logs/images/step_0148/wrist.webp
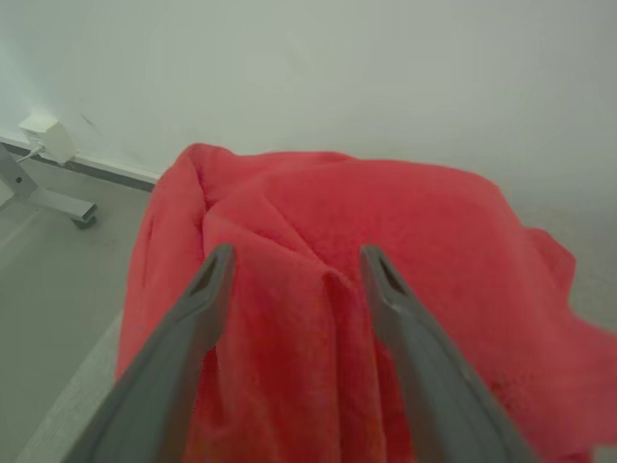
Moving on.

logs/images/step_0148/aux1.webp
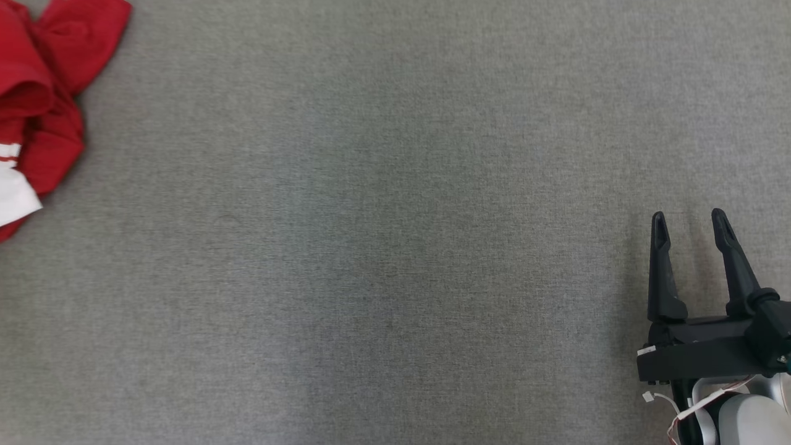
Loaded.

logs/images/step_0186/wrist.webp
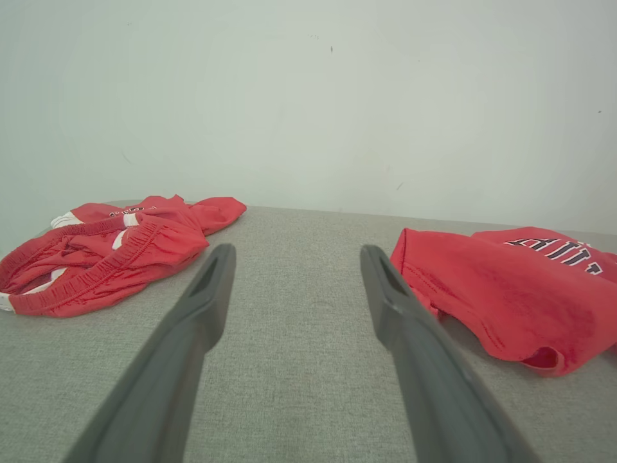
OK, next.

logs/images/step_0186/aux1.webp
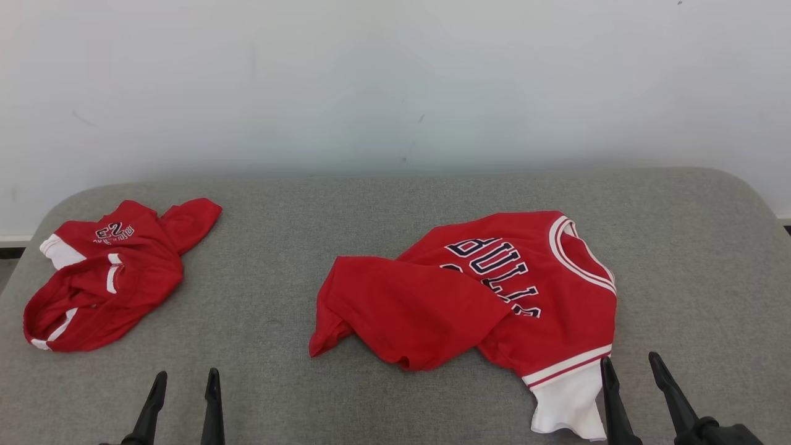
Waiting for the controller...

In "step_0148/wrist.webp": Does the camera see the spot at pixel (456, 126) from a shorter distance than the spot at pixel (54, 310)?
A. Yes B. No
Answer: A
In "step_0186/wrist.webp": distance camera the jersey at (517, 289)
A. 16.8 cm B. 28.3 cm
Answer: B
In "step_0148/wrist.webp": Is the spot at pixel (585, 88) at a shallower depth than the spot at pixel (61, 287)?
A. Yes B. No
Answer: A
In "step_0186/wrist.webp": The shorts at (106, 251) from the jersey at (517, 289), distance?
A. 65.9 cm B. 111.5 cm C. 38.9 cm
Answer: C
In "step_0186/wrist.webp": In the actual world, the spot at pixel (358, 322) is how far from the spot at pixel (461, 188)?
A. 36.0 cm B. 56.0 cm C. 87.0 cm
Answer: B
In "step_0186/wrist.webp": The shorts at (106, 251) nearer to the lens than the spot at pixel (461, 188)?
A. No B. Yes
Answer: B
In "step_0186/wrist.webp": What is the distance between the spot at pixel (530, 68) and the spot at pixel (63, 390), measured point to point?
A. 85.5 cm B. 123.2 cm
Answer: A
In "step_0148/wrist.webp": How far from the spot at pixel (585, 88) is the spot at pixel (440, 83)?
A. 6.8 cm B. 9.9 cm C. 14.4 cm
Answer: C
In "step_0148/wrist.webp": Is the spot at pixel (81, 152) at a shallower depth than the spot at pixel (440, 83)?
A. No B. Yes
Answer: A
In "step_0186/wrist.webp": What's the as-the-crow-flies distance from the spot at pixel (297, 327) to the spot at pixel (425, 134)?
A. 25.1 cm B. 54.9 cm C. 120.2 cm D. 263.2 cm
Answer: B
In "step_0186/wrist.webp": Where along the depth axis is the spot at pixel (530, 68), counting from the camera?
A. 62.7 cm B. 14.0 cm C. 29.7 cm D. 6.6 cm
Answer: A
